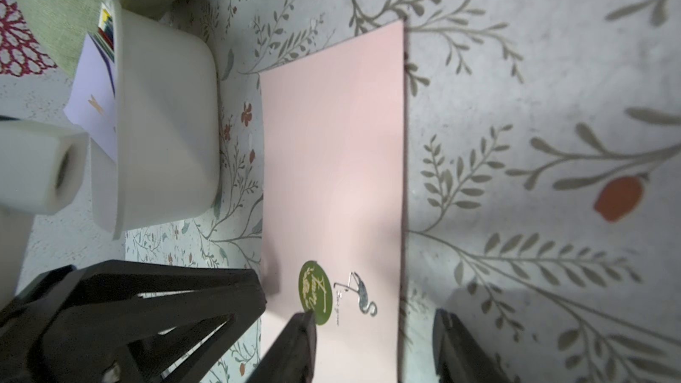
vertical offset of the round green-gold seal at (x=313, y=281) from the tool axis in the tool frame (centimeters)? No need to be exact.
down: 3 centimeters

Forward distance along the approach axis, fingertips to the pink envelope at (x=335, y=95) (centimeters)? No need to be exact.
7 centimeters

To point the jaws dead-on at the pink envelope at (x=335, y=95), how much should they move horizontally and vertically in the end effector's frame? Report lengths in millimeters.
left: 19 millimeters, up: 56 millimeters

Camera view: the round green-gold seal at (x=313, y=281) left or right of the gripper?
left

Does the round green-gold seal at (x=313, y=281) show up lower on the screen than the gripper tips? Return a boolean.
false

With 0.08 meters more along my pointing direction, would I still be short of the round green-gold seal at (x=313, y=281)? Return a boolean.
false

